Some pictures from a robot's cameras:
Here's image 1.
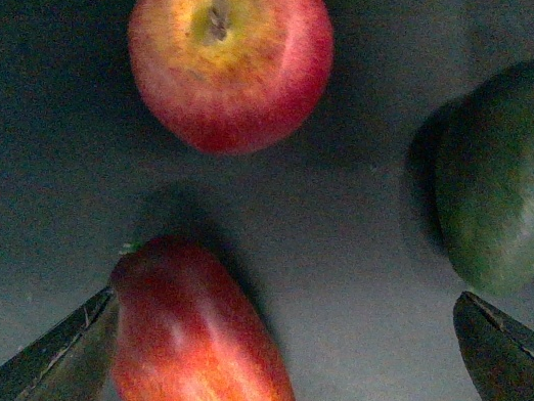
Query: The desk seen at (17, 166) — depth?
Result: roughly 19.7 centimeters
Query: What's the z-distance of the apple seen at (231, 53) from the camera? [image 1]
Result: roughly 13.3 centimeters
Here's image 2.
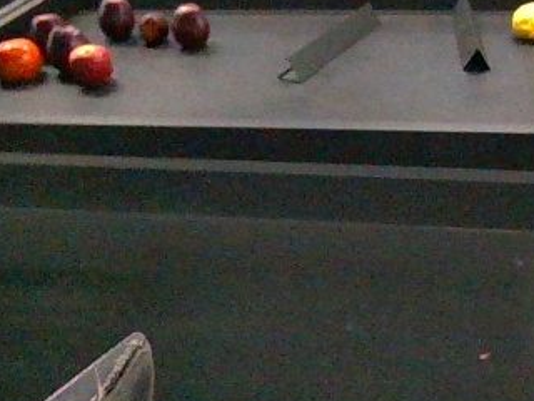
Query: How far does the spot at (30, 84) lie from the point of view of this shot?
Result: roughly 130.6 centimeters
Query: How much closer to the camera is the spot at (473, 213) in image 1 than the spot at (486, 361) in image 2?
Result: 44.6 centimeters
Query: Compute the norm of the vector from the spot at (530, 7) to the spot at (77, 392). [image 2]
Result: roughly 137.2 centimeters
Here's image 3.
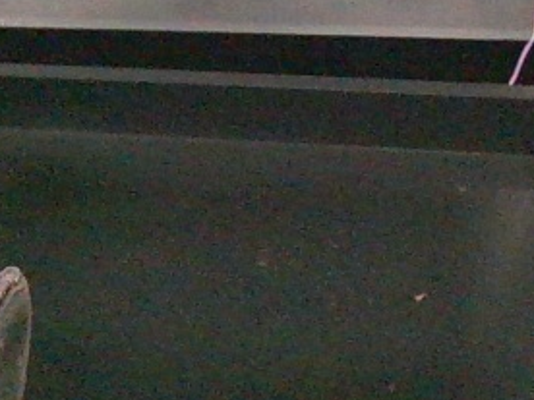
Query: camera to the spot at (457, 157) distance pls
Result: roughly 79.2 centimeters
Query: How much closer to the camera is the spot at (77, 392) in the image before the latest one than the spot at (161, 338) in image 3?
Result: 52.9 centimeters
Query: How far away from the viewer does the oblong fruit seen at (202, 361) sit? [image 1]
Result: roughly 14.6 centimeters
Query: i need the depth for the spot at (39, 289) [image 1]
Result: roughly 19.7 centimeters
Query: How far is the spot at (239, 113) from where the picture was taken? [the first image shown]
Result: roughly 14.1 centimeters
